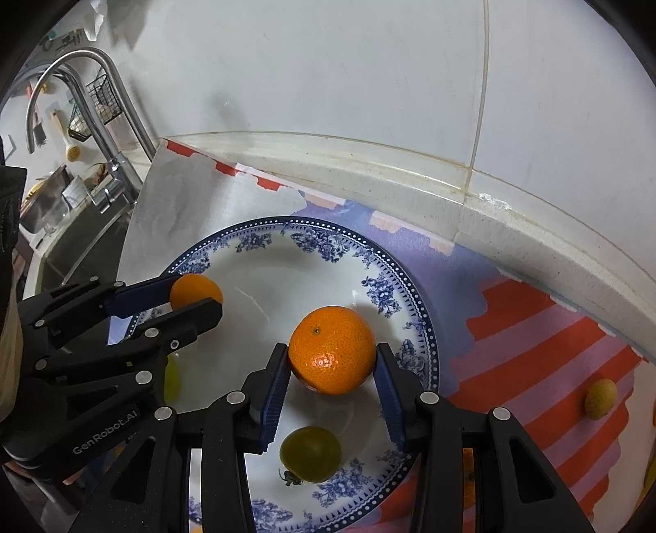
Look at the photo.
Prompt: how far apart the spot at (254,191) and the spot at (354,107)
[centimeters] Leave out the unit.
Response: 11.1

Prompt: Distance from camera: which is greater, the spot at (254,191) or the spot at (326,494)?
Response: spot at (254,191)

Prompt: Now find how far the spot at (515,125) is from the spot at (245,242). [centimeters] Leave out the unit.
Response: 20.0

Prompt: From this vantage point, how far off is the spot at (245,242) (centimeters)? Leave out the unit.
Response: 18.8

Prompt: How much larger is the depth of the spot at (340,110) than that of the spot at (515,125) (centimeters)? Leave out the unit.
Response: 6.0

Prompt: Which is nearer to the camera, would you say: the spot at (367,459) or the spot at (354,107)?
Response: spot at (367,459)

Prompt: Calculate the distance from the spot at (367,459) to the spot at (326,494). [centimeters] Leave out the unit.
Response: 2.7

